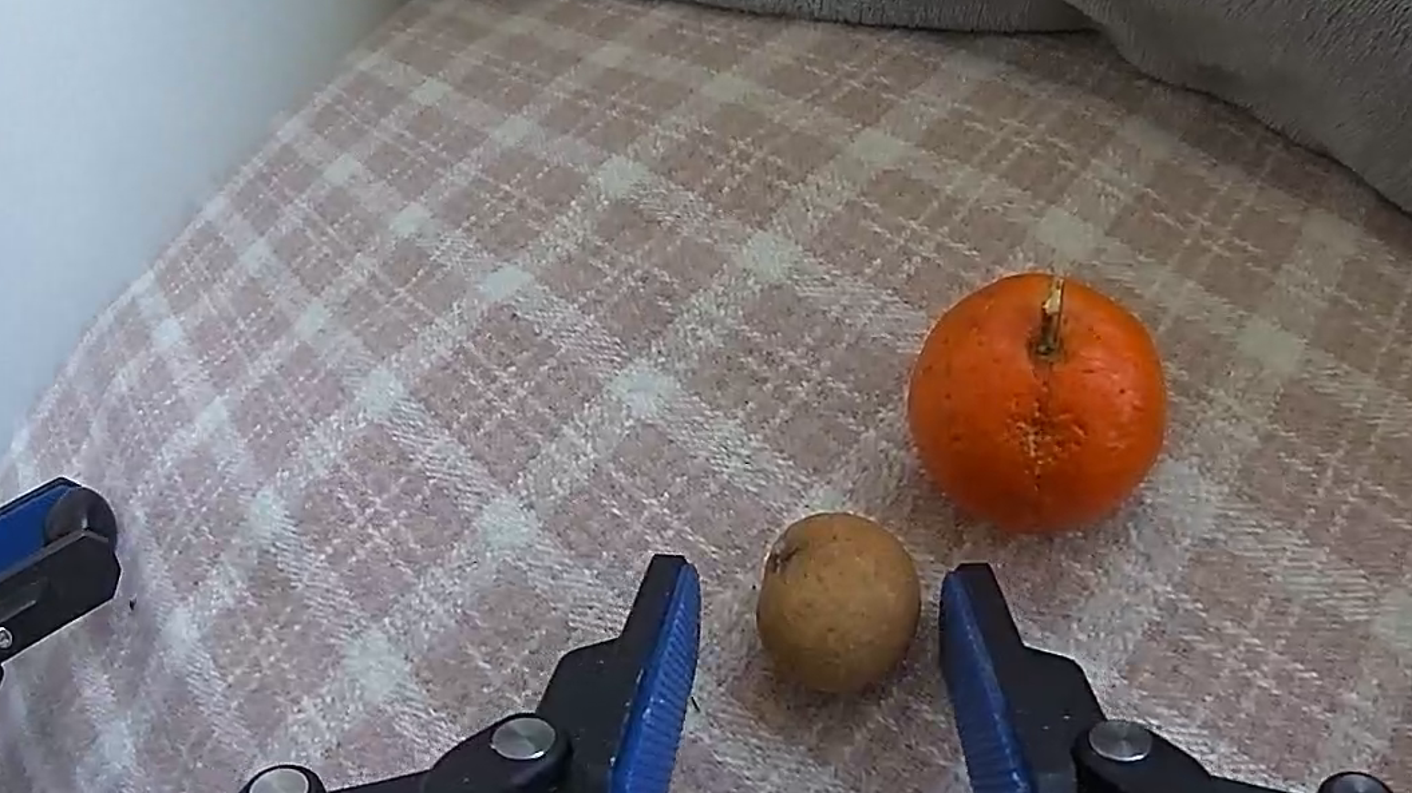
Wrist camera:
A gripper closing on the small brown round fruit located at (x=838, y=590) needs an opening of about 2.4cm.
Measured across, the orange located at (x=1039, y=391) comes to 3.9cm.
